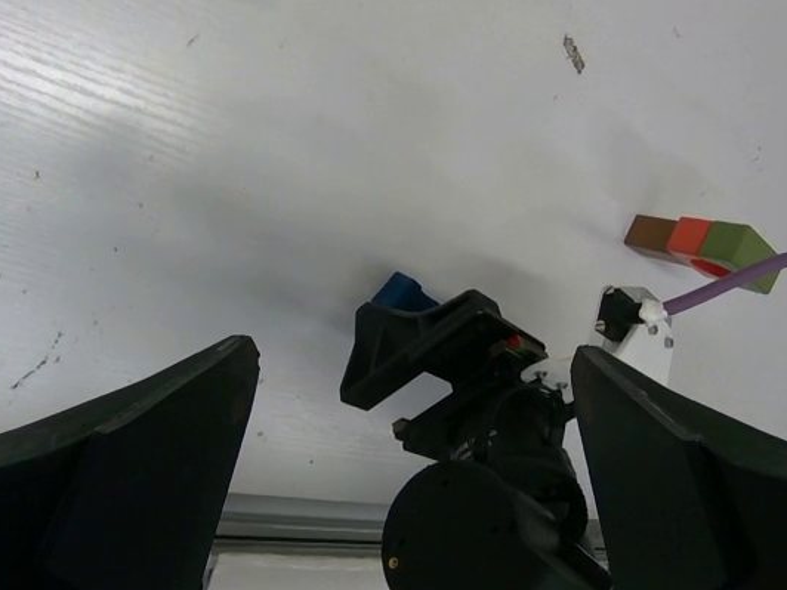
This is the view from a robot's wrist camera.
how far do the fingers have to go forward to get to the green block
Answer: 20.5 centimetres
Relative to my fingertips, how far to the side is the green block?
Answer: right by 22.0 centimetres
